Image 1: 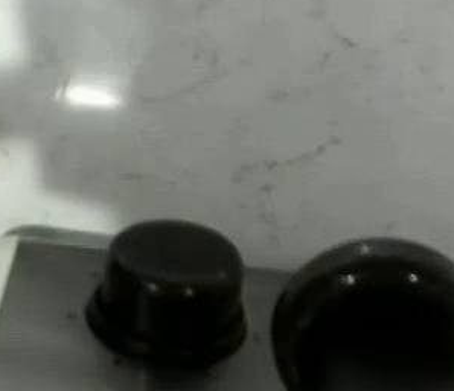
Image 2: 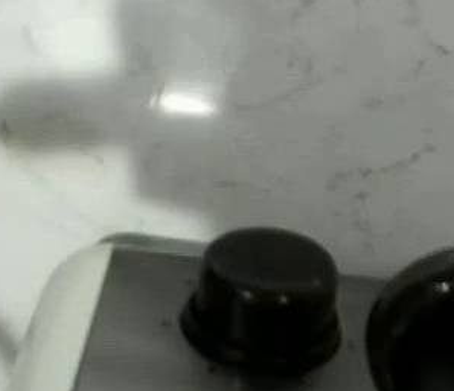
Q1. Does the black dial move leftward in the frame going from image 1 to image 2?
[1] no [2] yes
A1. 1

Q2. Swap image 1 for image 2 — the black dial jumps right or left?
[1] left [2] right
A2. 2

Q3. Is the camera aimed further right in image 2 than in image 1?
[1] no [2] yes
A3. 1

